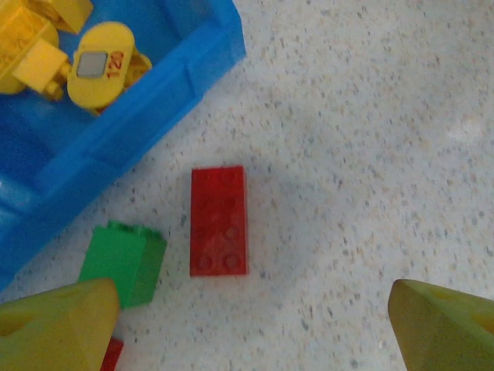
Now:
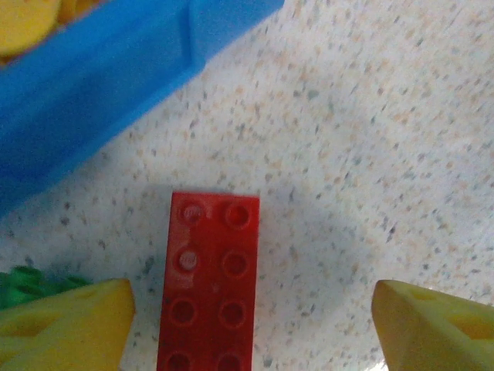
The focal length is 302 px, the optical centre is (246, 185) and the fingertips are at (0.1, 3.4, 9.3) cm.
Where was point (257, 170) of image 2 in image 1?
[245, 155]
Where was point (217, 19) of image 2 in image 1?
[205, 69]
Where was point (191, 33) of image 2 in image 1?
[190, 80]
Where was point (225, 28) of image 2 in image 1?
[211, 74]
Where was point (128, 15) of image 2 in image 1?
[157, 76]
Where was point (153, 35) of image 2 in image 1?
[171, 83]
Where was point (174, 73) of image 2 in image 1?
[185, 103]
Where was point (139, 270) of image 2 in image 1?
[178, 224]
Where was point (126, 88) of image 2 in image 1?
[160, 115]
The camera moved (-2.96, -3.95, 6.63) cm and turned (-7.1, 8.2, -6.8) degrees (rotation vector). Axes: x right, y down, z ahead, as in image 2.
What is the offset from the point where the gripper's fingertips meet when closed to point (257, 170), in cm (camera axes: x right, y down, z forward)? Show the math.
Same point in image 1: (245, 155)
Lens distortion: small
Without the rotation = (245, 155) rotated by (7.1, -8.2, 6.8) degrees = (207, 114)
Parallax in y = 114 - 170 = -56 px
Pixels from centre = 114 - 185 = -71 px
Depth = (focal length * move down - pixels from centre * move ahead) / parallax = (302 * (-3.95) - (-71) * 6.63) / (-56) = (-1192.9 - (-470.73)) / (-56) = -722.17 / (-56) = 12.9 cm
Right of the camera = (x - centre x) * depth / focal length = (257 - 246) * 12.9 / 302 = 0.5 cm
Down from the camera = (y - centre y) * depth / focal length = (170 - 185) * 12.9 / 302 = -0.6 cm
Offset = (right, down, depth) - fingertips = (0.5, -0.6, 12.9) - (0.1, 3.4, 9.3) = (0.4, -4.0, 3.6) cm
Would the fingertips close on that exact spot? no
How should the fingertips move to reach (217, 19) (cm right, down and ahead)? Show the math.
Same point in image 1: (205, 69)
Lens distortion: small
Without the rotation = (205, 69) rotated by (7.1, -8.2, 6.8) degrees = (174, 12)
Parallax in x = 174 - 217 = -43 px
Pixels from centre = 174 - 246 = -72 px
Depth = (focal length * move right - pixels from centre * move ahead) / parallax = (302 * (-2.96) - (-72) * 6.63) / (-43) = (-893.92 - (-477.36)) / (-43) = -416.56 / (-43) = 9.7 cm
Right of the camera = (x - centre x) * depth / focal length = (217 - 246) * 9.7 / 302 = -0.9 cm
Down from the camera = (y - centre y) * depth / focal length = (19 - 185) * 9.7 / 302 = -5.3 cm
Offset = (right, down, depth) - fingertips = (-0.9, -5.3, 9.7) - (0.1, 3.4, 9.3) = (-1.0, -8.7, 0.4) cm
Would the fingertips close on that exact spot? no
